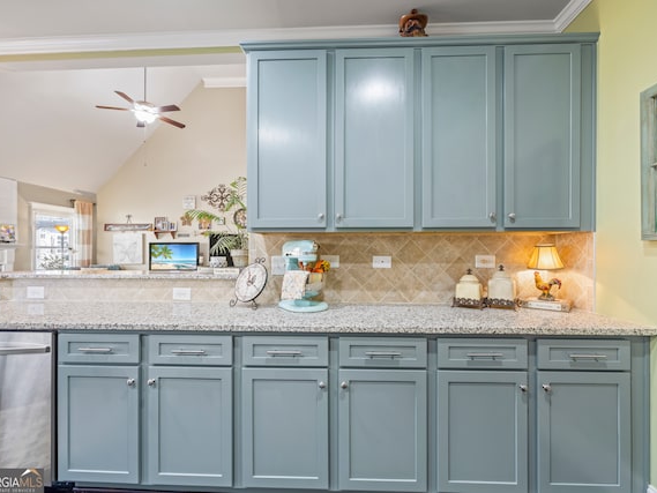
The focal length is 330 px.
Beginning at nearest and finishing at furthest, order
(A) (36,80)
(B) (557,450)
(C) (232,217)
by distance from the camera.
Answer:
1. (B) (557,450)
2. (A) (36,80)
3. (C) (232,217)

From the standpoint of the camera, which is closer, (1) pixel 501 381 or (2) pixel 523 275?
(1) pixel 501 381

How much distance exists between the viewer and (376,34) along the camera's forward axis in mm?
2171

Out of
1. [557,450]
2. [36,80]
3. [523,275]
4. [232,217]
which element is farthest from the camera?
[232,217]

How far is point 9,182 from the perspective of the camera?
537cm

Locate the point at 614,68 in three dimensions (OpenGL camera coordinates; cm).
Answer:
(152, 94, -169)

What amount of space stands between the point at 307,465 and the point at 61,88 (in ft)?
18.6

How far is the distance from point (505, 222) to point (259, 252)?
1.57 meters

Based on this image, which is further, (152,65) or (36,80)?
(36,80)

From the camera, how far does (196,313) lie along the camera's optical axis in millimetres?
1939

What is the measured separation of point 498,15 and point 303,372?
2.45 meters

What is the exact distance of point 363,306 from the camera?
215 centimetres

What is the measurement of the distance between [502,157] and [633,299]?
975mm

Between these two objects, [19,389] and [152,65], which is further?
[152,65]

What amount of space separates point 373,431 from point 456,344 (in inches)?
23.2

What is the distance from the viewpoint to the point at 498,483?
1.55 m

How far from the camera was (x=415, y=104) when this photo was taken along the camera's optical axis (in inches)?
74.0

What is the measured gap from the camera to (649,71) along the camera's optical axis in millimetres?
1491

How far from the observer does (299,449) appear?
163 cm

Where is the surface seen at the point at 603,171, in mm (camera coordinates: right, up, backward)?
(1512, 413, -1748)

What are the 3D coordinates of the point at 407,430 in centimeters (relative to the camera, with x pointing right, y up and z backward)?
(39, -90, -159)

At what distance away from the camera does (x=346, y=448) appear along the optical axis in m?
1.61

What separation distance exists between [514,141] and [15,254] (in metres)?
7.33
